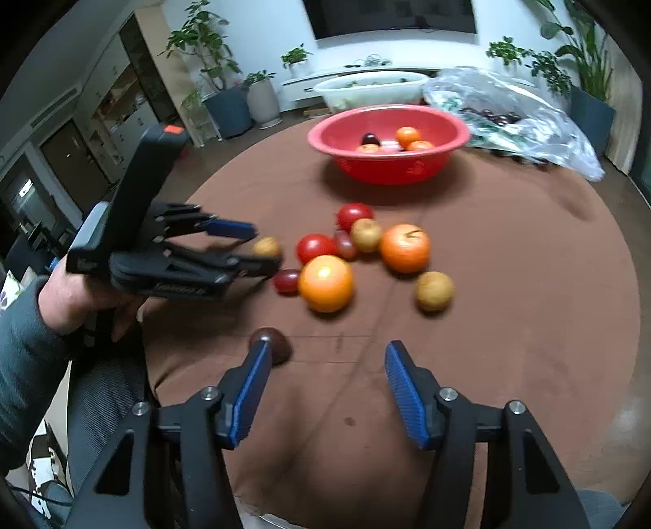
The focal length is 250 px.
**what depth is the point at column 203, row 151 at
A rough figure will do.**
Depth: 2.25 m.

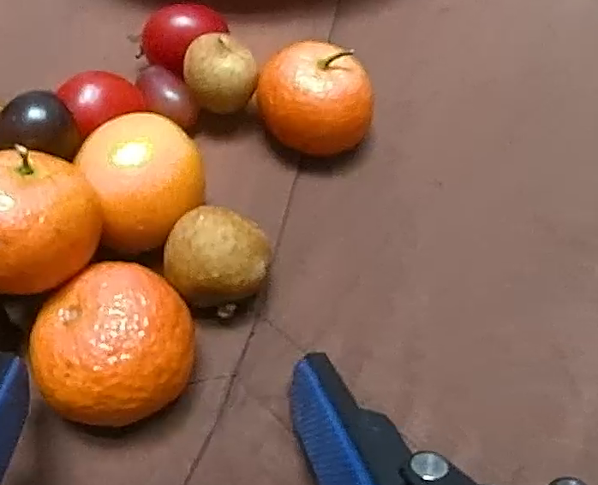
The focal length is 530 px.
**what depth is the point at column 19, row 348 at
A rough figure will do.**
Depth: 0.13 m.

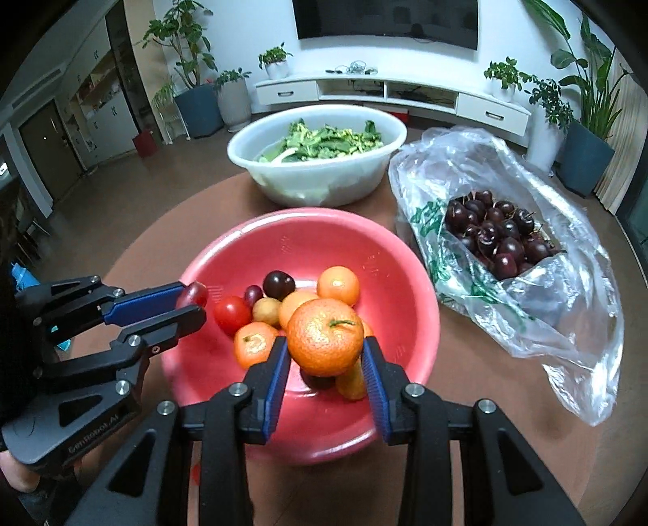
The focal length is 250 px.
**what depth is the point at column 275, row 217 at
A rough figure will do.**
Depth: 0.21 m.

